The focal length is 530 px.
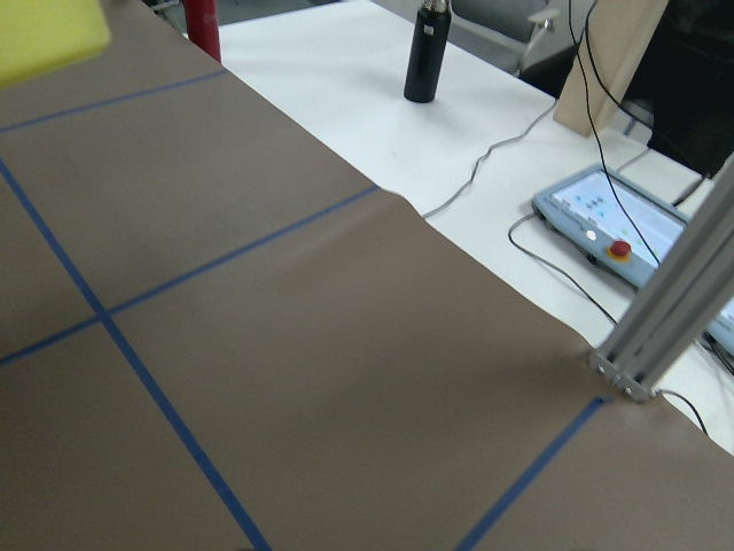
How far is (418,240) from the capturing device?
2.281ft

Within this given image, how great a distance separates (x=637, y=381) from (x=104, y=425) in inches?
20.28

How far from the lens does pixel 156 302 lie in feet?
1.891

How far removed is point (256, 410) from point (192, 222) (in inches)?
11.17

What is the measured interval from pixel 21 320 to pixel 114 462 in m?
0.199

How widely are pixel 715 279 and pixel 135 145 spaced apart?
28.83 inches

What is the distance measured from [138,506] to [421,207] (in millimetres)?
635

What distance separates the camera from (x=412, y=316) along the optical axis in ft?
1.978

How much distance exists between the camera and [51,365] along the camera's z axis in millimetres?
509

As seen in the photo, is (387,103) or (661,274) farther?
(387,103)

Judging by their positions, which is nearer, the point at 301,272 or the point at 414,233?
the point at 301,272

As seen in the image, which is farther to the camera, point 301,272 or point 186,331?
point 301,272

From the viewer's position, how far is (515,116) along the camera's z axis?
117.3 centimetres

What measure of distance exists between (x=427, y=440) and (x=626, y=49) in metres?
0.905

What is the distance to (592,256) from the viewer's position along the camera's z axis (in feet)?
2.770

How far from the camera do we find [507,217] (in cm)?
91.9

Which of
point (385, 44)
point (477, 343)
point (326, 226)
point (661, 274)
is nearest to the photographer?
point (661, 274)

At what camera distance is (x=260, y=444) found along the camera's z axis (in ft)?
1.568

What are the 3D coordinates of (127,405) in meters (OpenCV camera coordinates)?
(-0.222, 0.122, 0.489)

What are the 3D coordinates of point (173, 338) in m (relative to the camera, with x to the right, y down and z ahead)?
(-0.201, 0.066, 0.547)

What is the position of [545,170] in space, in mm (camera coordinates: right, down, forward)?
(345, -202, 1035)

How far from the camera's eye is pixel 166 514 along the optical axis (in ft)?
1.402

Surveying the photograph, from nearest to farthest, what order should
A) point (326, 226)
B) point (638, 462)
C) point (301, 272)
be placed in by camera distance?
1. point (638, 462)
2. point (301, 272)
3. point (326, 226)
